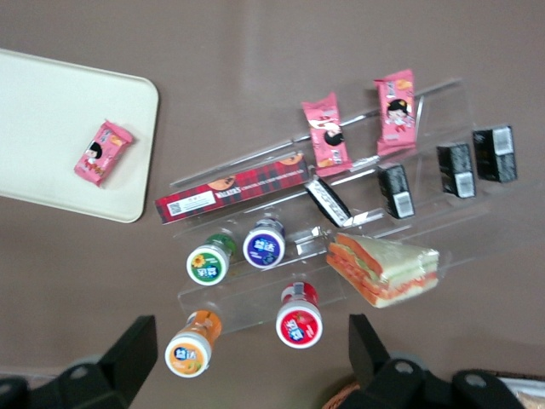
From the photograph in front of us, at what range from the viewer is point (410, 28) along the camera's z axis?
0.539 m

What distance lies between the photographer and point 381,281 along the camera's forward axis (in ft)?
1.147

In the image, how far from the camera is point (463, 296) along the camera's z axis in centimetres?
60.3

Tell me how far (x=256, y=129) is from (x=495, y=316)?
559 mm

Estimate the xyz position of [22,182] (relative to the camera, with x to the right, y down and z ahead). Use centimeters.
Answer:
(-49.1, -4.3, 62.8)

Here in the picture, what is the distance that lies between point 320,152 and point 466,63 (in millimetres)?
292

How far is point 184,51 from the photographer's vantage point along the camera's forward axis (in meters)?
0.570

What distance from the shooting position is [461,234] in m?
0.587

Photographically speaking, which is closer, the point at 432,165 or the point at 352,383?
the point at 432,165

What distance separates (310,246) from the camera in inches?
23.69

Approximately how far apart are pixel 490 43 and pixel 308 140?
333 mm

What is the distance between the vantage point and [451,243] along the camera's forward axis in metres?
0.590

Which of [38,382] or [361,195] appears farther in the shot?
[38,382]

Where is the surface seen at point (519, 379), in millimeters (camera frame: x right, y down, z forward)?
(448, 322, 599)

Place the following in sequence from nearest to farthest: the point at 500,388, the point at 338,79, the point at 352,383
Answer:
the point at 500,388 < the point at 338,79 < the point at 352,383

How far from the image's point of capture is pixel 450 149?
0.428 meters

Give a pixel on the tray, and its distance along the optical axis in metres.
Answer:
(51, 110), 0.601 metres

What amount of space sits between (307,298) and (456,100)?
0.419 metres
